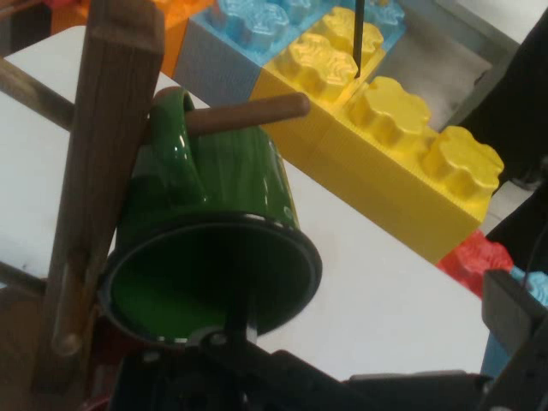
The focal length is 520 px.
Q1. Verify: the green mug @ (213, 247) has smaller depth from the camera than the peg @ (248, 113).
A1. no

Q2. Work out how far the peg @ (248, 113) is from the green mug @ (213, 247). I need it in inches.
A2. 3.5

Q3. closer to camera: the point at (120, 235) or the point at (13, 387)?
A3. point at (120, 235)

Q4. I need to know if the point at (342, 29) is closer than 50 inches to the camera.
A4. yes

